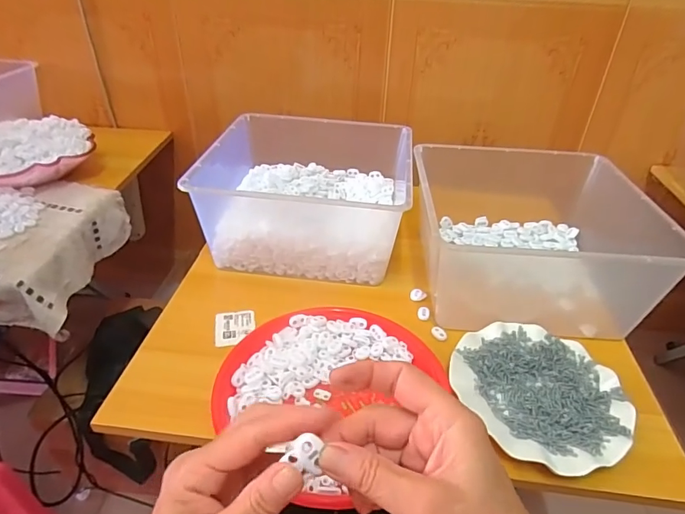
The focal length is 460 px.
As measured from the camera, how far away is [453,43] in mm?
893

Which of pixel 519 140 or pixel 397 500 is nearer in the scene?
pixel 397 500

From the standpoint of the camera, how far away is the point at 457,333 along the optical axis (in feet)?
1.866

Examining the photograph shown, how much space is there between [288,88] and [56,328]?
0.650 meters

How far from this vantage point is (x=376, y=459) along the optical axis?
228 millimetres

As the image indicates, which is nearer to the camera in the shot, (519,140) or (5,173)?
(5,173)

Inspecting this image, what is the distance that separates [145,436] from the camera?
1.663 ft

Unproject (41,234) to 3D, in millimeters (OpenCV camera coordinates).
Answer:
(-462, -35, 701)

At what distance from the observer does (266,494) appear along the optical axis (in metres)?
0.228

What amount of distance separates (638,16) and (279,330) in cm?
84.0

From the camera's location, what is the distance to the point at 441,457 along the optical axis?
22.6 cm

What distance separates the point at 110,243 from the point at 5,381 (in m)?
0.535

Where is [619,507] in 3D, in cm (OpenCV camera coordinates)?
(49.9, 45.1, 82.3)

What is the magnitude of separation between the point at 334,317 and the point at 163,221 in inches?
31.95

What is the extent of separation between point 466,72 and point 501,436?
0.731 meters

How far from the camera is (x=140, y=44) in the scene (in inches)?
36.52

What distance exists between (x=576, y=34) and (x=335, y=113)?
0.485m

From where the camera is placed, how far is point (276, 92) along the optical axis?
1005mm

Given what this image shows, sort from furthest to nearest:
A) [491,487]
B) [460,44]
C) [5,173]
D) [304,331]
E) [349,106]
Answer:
[349,106], [460,44], [5,173], [304,331], [491,487]

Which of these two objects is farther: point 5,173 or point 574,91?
point 574,91

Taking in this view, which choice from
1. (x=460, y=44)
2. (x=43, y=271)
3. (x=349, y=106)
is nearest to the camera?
(x=43, y=271)

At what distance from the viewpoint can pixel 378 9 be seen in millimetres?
860

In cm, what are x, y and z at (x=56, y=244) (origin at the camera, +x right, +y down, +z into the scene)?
(-43.2, -1.8, 69.1)
